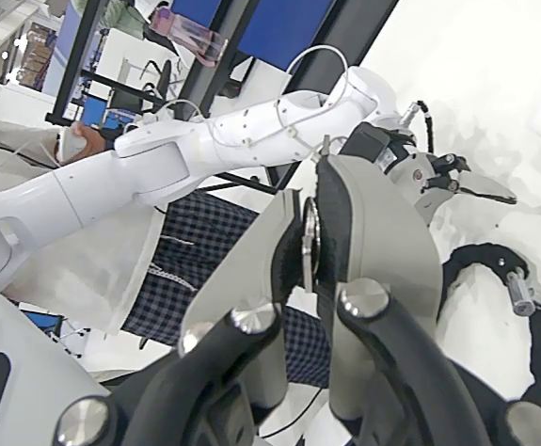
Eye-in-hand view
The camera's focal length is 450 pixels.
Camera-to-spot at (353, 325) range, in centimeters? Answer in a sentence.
The distance from the camera to the spot at (353, 325) comes out to 8.0 centimetres.
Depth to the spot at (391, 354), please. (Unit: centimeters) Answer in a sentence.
Along the camera's viewing axis, the spot at (391, 354) is 7.4 centimetres out.
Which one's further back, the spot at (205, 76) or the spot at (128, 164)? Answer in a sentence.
Comparing the spot at (128, 164) and the spot at (205, 76), the more distant object is the spot at (205, 76).
